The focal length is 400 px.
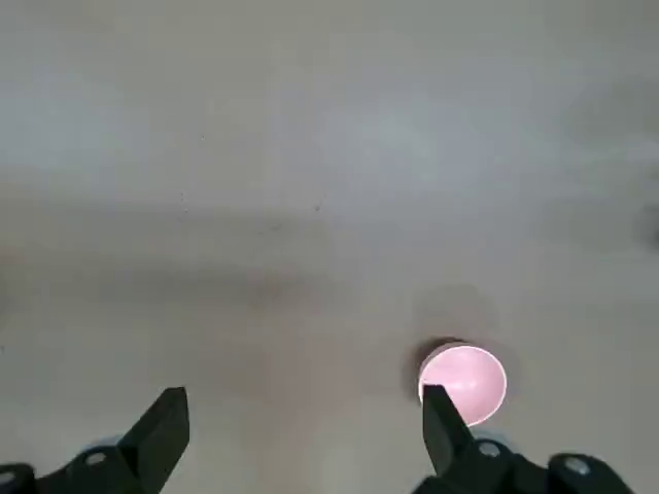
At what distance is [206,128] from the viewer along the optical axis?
1.748ft

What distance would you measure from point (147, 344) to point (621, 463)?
748 millimetres

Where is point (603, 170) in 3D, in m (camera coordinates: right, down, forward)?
(0.371, -0.107, 0.538)

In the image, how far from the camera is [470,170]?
53.9 centimetres

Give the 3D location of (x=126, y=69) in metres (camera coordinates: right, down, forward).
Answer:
(-0.269, -0.236, 0.520)

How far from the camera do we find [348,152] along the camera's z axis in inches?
21.13

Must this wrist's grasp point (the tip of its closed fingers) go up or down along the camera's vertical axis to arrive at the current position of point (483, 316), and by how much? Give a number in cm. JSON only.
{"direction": "down", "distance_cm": 4.4}

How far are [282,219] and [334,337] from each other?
0.611 feet

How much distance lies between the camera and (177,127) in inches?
20.98

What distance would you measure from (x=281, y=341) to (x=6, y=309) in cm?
40.6

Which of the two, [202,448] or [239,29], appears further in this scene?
[202,448]

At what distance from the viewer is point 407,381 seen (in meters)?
0.595

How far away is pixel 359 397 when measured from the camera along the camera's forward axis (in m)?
0.600

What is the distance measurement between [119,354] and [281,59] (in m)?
0.482

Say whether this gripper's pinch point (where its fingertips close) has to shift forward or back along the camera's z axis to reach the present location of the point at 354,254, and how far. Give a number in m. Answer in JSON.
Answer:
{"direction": "forward", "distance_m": 0.406}

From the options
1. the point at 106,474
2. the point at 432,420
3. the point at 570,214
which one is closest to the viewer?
the point at 106,474

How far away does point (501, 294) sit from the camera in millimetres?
570

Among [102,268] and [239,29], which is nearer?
[239,29]

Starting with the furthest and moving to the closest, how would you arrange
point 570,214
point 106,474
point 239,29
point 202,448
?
point 202,448
point 570,214
point 239,29
point 106,474

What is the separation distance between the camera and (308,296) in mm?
573

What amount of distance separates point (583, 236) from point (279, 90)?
463mm

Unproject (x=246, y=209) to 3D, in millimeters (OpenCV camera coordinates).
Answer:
(-116, -54, 551)

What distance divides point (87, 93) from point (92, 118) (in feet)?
0.109

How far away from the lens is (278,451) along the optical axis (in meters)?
0.618

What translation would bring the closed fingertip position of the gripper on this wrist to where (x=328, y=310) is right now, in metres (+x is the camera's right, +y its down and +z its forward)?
(0.006, 0.034, 0.421)

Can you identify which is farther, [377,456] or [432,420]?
[377,456]

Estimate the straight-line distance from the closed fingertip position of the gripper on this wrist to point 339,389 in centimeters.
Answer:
47.0
